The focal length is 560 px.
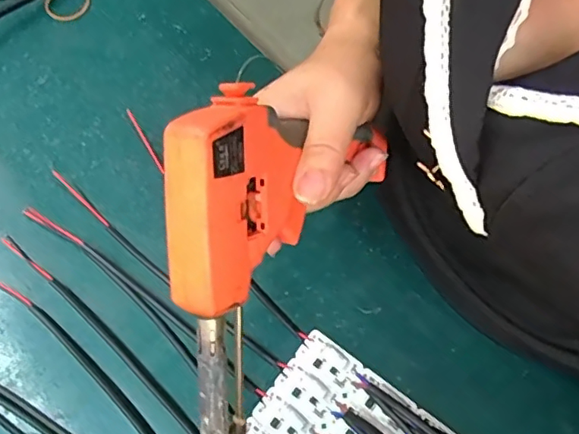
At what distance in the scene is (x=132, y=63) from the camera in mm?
406

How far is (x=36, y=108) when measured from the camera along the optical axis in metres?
0.39

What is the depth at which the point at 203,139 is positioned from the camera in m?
0.21

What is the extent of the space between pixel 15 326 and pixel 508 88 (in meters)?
0.29

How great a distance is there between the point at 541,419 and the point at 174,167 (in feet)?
0.80

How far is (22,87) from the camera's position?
392mm

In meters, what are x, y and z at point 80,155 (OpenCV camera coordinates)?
(-0.143, -0.042, 0.372)

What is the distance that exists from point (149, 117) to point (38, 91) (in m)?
0.09

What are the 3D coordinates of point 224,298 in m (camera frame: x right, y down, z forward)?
(-0.028, 0.034, 0.235)

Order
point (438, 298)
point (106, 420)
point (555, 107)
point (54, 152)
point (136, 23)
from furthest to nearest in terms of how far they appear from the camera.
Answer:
point (136, 23)
point (54, 152)
point (438, 298)
point (106, 420)
point (555, 107)

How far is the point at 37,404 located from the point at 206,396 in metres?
0.12

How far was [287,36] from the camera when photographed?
139.9cm

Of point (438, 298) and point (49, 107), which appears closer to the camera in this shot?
point (438, 298)

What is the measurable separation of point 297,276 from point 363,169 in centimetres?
8.4

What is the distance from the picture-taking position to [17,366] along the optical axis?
0.32 metres

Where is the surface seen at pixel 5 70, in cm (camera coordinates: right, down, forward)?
(-20.8, -10.8, 39.8)

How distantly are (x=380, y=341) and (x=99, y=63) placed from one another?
27.8cm

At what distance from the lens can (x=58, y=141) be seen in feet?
1.23

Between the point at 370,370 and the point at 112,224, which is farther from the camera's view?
the point at 112,224

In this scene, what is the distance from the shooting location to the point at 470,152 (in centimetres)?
20.0

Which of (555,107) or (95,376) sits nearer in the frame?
(555,107)

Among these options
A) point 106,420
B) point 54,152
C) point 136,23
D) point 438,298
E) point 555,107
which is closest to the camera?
point 555,107

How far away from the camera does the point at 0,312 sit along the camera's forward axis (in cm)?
32.8
